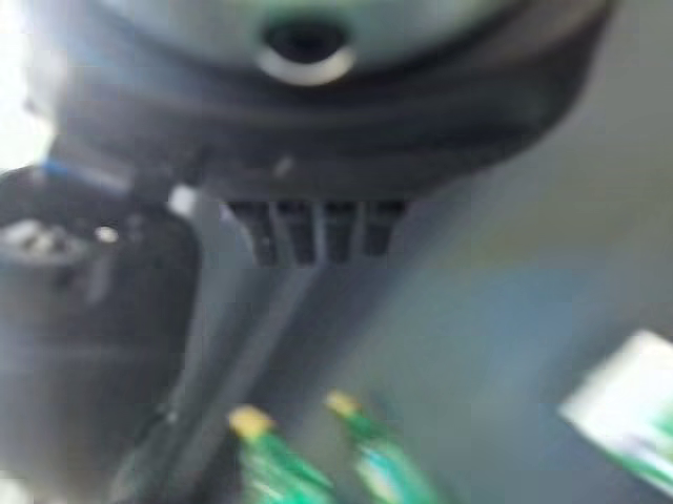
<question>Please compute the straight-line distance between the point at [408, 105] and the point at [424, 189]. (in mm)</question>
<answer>14 millimetres</answer>
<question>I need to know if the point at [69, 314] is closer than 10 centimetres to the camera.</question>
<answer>yes</answer>
